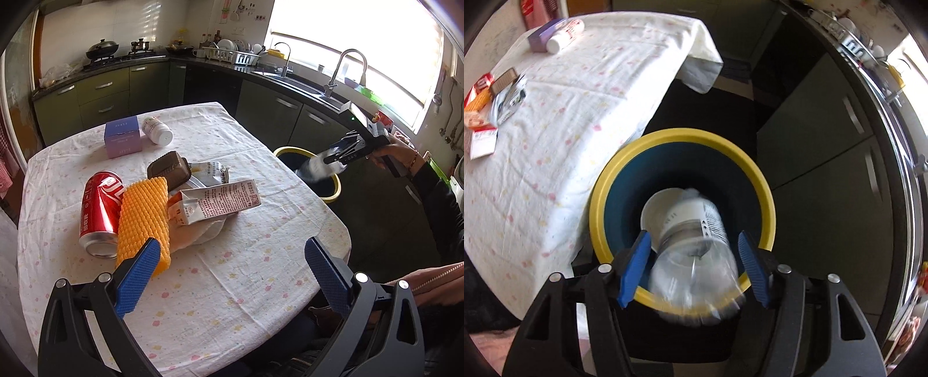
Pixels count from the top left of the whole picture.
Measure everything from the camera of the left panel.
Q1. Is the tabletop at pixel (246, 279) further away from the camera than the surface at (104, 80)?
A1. No.

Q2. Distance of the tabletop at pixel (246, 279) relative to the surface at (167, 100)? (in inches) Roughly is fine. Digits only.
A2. 69

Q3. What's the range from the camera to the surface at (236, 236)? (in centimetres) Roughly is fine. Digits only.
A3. 25

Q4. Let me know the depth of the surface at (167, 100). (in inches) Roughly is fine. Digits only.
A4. 60

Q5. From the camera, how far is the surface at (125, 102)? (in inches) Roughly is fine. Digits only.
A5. 48

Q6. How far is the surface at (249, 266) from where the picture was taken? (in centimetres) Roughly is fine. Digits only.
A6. 22

